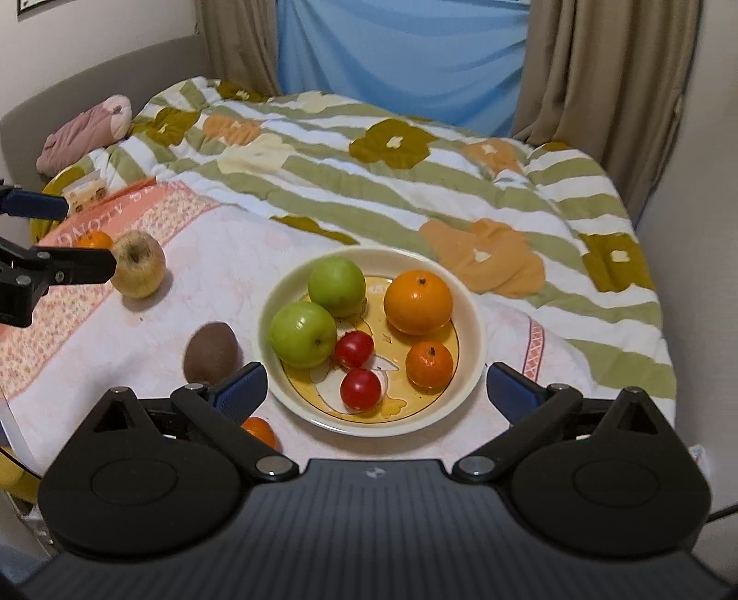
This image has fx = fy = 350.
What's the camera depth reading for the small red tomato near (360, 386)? about 24.8 cm
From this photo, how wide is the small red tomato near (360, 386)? about 3.1 cm
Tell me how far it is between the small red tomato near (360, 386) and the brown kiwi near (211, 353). about 12.4 cm
